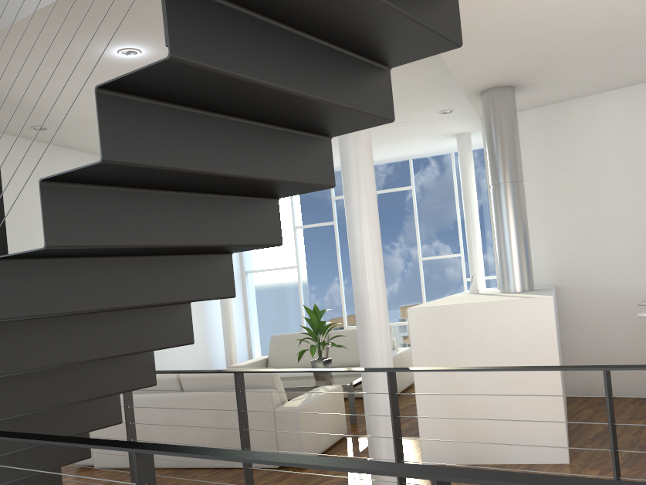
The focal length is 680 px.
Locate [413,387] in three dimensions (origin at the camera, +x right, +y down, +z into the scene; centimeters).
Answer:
(83, 133, 623)

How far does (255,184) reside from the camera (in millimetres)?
2051

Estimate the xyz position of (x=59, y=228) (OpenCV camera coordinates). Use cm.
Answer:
(-65, -3, 170)

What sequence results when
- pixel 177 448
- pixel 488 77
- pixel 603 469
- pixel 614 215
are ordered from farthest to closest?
pixel 614 215
pixel 488 77
pixel 603 469
pixel 177 448

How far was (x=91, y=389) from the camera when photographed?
256 cm

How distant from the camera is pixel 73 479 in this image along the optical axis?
4033mm

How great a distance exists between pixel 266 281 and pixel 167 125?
23.4 ft

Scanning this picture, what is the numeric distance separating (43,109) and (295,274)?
4.38 m

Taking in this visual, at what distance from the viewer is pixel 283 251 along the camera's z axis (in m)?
8.72

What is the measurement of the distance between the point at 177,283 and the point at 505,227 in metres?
2.77

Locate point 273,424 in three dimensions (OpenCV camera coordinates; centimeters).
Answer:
(-28, 103, 383)

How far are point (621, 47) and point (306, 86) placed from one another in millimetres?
2891

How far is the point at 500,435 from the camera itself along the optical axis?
11.4 feet

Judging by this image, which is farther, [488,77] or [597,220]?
[597,220]

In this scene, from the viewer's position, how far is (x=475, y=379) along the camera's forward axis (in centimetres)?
353

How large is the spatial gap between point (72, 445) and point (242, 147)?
895mm

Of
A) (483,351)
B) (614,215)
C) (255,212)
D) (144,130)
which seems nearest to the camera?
(144,130)

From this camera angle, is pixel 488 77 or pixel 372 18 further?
pixel 488 77

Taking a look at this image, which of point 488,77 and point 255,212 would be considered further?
point 488,77

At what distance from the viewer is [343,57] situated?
1.95 metres

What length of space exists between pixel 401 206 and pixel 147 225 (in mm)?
6476

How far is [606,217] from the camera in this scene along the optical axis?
4.96 meters

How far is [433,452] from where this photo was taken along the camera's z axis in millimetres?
3591
